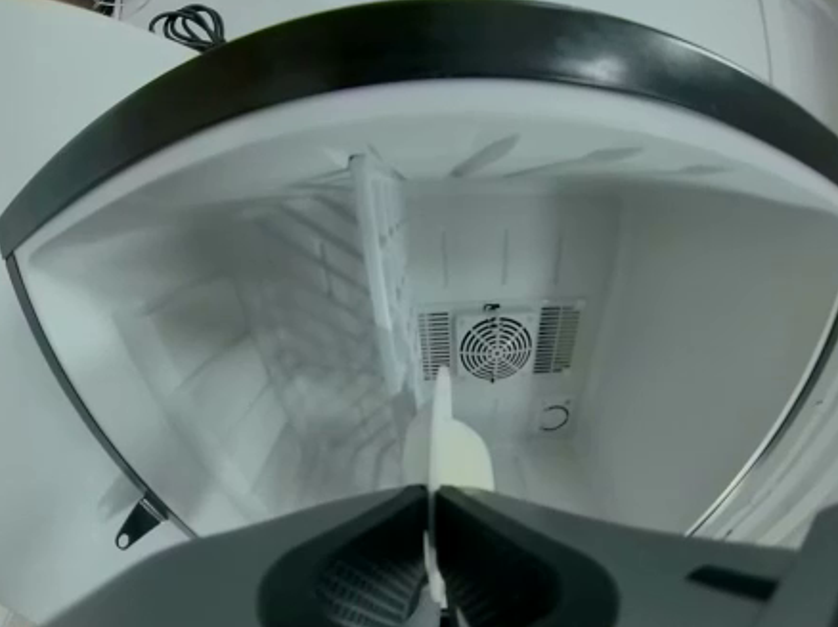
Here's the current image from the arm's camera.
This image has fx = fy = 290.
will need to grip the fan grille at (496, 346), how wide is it About 8.0 cm
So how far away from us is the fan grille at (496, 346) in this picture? About 30.9 cm
